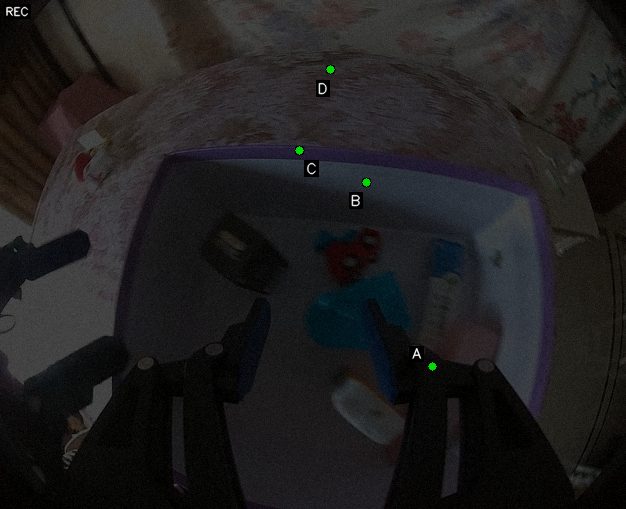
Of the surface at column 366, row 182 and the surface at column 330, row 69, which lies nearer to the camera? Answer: the surface at column 366, row 182
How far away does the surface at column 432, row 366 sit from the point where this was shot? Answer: roughly 0.066m
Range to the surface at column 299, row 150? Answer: roughly 0.146m
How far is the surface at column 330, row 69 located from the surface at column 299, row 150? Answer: roughly 0.320m
